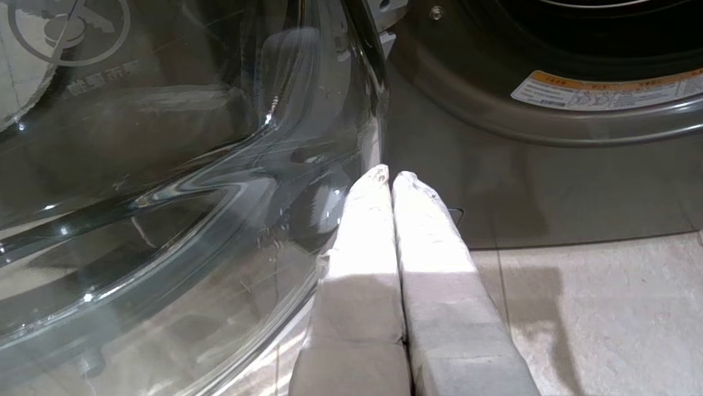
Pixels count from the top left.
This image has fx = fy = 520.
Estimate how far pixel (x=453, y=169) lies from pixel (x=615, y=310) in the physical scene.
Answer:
378 millimeters
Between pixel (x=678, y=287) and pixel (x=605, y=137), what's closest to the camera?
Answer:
Pixel (x=605, y=137)
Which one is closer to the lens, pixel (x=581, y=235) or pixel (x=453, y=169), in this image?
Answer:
Pixel (x=453, y=169)
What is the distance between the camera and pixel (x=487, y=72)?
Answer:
513 millimeters
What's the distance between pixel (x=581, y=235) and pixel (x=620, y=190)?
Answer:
126 millimeters
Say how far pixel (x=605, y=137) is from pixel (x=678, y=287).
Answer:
378 millimeters
